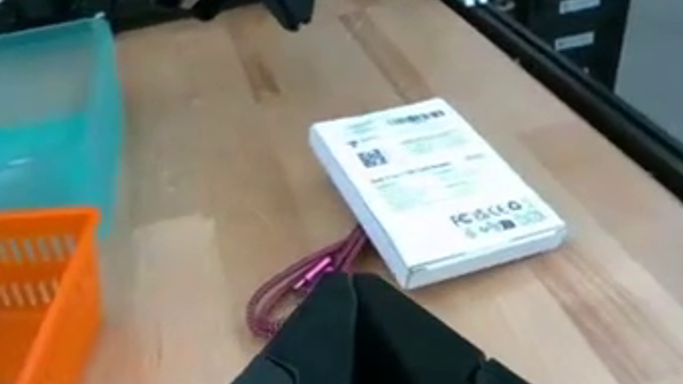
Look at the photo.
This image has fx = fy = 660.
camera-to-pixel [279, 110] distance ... 45.9 centimeters.
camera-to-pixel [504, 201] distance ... 32.5 centimeters.
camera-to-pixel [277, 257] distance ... 33.5 centimeters.
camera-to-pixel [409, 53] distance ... 51.6 centimeters.
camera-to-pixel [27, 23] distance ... 58.3 centimeters.
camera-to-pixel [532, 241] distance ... 31.2 centimeters.
